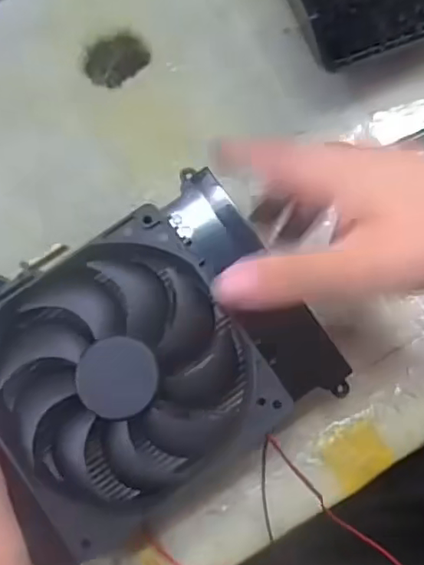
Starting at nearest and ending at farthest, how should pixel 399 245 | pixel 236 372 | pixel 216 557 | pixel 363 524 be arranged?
pixel 399 245, pixel 236 372, pixel 216 557, pixel 363 524

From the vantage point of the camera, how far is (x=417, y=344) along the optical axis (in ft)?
1.110

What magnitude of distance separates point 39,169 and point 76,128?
0.037m

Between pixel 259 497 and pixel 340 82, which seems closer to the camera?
pixel 259 497

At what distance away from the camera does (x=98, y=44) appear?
0.409 meters

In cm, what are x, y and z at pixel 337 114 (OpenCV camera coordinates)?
(8.6, -11.4, 38.2)

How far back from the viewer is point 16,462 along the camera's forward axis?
26.3 cm

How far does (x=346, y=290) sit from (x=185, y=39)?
0.262 m

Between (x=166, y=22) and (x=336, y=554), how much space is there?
391 mm

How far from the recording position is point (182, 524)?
12.77 inches

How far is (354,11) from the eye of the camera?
33.9cm

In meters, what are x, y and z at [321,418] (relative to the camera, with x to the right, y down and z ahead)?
(0.066, 0.082, 0.334)

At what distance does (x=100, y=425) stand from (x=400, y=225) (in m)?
0.161

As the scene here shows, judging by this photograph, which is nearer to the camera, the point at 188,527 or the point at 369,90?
the point at 188,527

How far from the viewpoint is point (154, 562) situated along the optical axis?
1.057ft

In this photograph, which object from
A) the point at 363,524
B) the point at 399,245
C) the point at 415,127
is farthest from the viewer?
the point at 363,524

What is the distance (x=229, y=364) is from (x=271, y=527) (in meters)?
0.111

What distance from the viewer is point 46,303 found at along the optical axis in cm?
27.4

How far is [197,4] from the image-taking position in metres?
0.412

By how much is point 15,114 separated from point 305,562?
1.201 feet

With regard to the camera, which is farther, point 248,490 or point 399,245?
point 248,490

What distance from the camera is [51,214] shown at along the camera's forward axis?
385mm

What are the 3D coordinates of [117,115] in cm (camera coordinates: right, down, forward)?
(-6.4, -11.4, 39.5)
